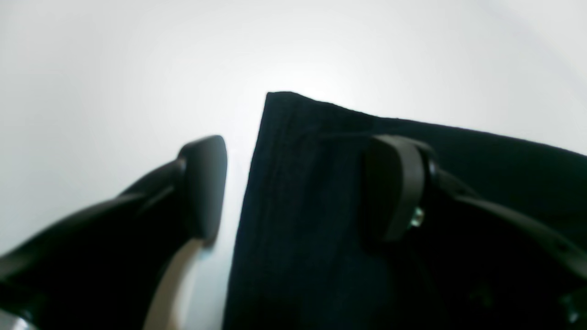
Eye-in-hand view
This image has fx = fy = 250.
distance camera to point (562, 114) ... 0.14 m.
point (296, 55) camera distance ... 0.15 m.
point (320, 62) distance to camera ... 0.15 m.
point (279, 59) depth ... 0.15 m.
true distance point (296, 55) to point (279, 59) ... 0.01 m.
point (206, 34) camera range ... 0.15 m.
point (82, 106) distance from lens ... 0.14 m.
